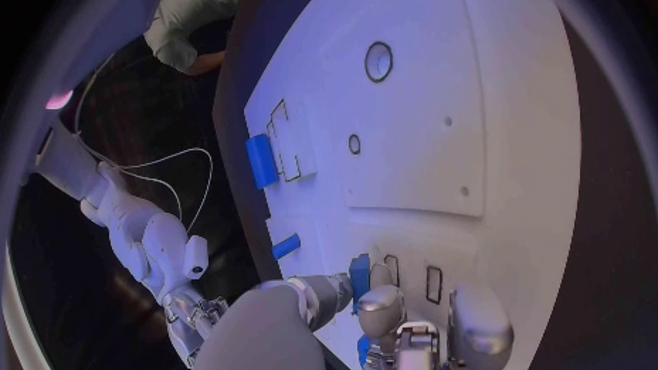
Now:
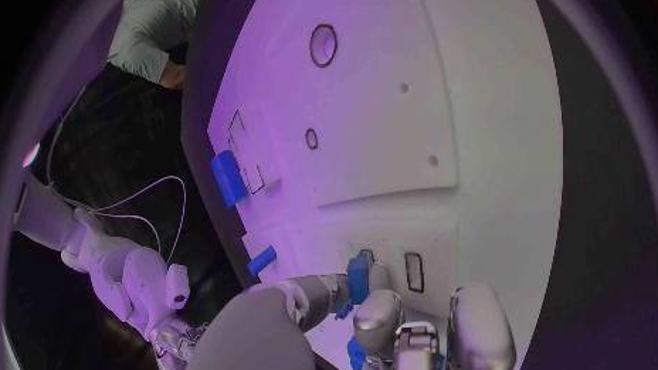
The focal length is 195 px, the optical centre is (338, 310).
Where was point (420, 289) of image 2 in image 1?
[436, 301]
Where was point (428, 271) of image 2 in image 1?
[446, 286]
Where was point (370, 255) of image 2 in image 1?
[395, 262]
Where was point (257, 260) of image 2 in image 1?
[280, 245]
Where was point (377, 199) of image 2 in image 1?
[409, 212]
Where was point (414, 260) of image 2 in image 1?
[435, 273]
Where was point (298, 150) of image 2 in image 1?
[339, 151]
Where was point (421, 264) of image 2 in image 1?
[441, 278]
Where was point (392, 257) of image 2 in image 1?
[415, 267]
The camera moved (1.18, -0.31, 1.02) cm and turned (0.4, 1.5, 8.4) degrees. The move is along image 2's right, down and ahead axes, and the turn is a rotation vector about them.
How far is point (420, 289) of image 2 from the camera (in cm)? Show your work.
Same point in image 1: (436, 301)
Lens distortion: too large to triangulate
Depth ≈ 12.0 cm
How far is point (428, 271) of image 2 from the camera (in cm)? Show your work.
Same point in image 1: (446, 286)
Lens distortion: too large to triangulate
Depth ≈ 10.9 cm
